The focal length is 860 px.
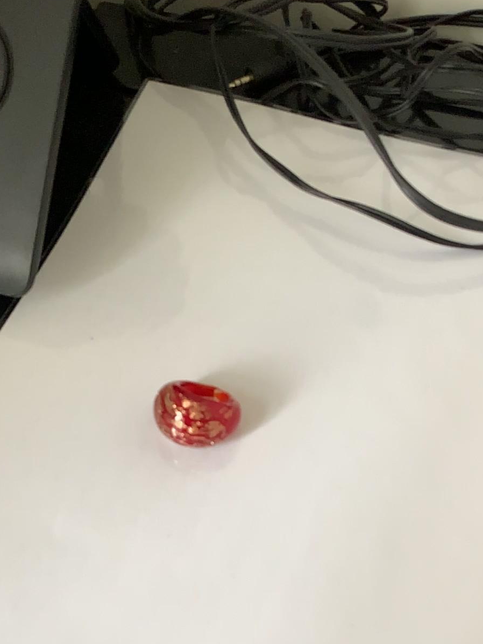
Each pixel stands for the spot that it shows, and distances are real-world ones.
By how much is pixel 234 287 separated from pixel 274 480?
3.4 inches

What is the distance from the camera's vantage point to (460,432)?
0.28 metres

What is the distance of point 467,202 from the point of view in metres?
0.35

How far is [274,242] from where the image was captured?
342mm

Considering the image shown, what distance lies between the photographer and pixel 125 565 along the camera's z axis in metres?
0.25

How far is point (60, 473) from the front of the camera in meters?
0.27

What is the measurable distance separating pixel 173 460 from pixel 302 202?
130 millimetres

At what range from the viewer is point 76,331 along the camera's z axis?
313 millimetres

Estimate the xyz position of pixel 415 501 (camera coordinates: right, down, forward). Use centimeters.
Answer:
(5, 6, 27)

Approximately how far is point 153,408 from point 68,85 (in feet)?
0.60

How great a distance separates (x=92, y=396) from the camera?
29 centimetres

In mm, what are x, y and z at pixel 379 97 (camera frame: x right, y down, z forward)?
(61, -98, 385)

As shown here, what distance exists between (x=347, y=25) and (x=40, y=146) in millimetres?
175

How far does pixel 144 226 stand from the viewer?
0.35 meters

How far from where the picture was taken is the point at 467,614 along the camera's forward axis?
0.80 ft

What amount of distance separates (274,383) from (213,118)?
0.14 meters

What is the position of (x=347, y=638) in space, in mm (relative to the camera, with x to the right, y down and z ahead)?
(30, 90, 240)
